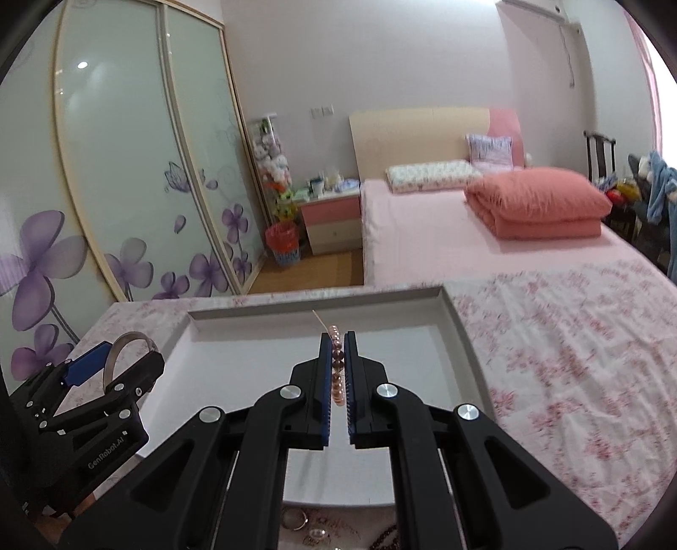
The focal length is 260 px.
i need the depth for point (x=370, y=388)
0.083 m.
Estimate depth: point (x=293, y=83).
1.673 m.
Distance from point (x=324, y=157) to point (x=293, y=83)?
0.703 m.
Roughly how far is point (x=440, y=141) from point (x=532, y=400) in the actual scene?
2.081 m.
please estimate depth for point (x=532, y=400)
0.156 m.
Work out how far point (x=324, y=157) is from the camera's viewpoint.
1.990 m.
Is point (x=461, y=292) less than 0.5 m out from the lens? Write 1 for yes and 0 for no.
1
What depth does the camera see point (x=415, y=237) at?
1.099 m.
